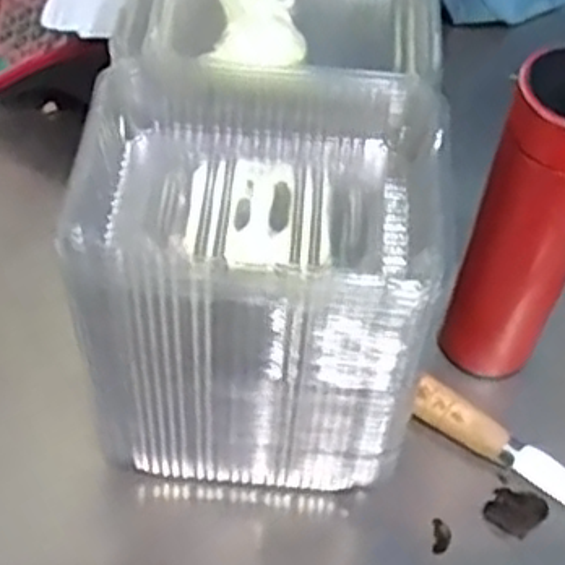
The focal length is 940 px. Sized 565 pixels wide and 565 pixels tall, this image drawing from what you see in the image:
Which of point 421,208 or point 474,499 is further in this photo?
point 421,208

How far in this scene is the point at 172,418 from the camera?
0.509 meters

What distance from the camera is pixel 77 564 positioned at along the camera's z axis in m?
0.529

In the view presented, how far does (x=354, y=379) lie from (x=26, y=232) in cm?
30.9

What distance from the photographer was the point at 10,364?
0.582 meters

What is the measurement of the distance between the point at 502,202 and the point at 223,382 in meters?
0.189

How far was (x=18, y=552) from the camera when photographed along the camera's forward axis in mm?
531

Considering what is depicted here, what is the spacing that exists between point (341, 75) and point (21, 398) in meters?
0.270

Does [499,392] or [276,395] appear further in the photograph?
[499,392]

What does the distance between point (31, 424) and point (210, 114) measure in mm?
216

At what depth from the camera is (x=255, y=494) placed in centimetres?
56.9

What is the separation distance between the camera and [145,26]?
53.3 cm

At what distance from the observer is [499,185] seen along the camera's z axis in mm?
524

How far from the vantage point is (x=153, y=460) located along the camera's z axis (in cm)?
55.1

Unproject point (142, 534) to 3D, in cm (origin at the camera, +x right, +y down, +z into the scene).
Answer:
(-8.1, 14.6, 54.1)

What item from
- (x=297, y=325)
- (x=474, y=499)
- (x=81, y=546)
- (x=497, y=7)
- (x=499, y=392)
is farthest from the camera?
(x=497, y=7)

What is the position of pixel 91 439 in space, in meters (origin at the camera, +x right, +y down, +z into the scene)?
(-0.114, 0.093, 0.558)

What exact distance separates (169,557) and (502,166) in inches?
11.30

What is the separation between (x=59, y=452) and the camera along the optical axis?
0.555 m

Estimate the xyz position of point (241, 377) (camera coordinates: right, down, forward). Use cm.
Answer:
(-2.0, 4.7, 46.4)

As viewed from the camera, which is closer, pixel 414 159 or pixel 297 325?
pixel 297 325

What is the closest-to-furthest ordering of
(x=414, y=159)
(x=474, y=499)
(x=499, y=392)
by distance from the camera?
1. (x=414, y=159)
2. (x=474, y=499)
3. (x=499, y=392)

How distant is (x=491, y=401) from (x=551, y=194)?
0.199m
